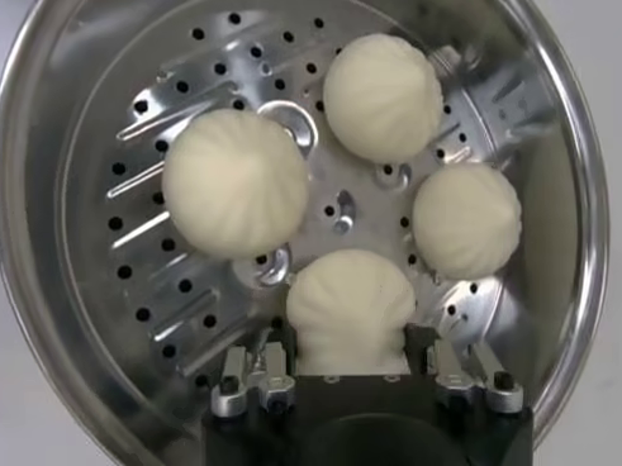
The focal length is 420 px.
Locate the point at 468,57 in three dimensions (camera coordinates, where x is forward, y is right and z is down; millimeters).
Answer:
(276, 106, -118)

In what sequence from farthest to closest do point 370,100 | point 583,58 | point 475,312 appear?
point 583,58 > point 475,312 > point 370,100

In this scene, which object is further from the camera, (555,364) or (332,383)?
(555,364)

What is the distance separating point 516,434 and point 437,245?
138mm

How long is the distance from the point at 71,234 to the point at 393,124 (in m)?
0.174

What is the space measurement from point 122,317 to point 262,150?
109mm

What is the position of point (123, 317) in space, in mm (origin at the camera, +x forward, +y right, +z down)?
(211, -93, 42)

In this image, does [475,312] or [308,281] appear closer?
[308,281]

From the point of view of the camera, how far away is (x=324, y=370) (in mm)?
215

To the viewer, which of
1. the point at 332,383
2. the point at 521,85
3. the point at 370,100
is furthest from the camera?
the point at 521,85

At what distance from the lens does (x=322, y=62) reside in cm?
26.8

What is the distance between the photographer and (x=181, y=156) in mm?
192

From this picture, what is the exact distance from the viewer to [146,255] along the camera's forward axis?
8.67 inches

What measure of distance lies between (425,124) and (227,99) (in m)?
0.115

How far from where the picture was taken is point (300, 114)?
0.849ft

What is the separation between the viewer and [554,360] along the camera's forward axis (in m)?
0.217

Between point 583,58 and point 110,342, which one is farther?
point 583,58

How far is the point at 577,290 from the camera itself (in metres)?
0.226

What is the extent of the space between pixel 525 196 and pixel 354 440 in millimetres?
211

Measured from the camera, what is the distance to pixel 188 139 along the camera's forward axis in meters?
0.194

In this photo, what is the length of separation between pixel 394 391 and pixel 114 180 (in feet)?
0.560

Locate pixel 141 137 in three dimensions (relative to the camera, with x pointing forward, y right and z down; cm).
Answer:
(22.7, -9.0, -5.1)

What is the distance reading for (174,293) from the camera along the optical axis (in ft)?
0.730
